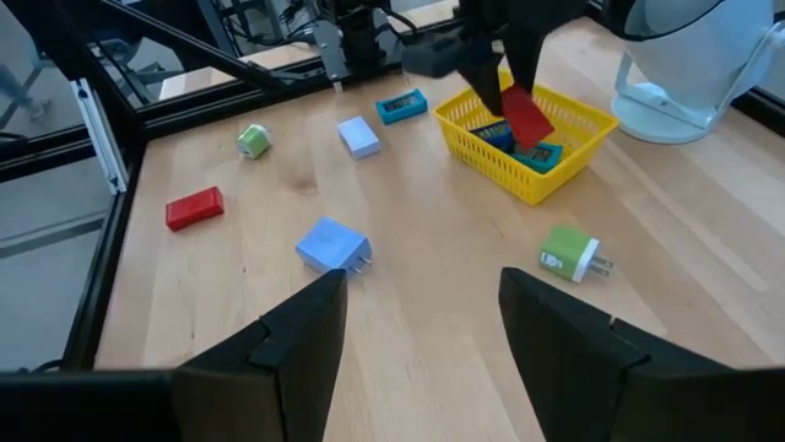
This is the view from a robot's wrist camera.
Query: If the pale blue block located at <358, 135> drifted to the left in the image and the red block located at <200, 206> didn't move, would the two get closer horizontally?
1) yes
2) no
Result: 1
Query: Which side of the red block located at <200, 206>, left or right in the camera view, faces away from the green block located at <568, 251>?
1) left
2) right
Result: 1
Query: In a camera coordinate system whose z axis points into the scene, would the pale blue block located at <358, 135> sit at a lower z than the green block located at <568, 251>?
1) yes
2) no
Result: 2
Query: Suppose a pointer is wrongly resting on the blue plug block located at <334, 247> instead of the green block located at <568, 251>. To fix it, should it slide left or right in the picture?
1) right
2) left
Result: 1
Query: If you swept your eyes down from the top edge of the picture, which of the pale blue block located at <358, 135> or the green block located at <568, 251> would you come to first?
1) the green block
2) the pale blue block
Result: 2
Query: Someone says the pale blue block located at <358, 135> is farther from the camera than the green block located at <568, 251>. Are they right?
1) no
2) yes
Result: 2
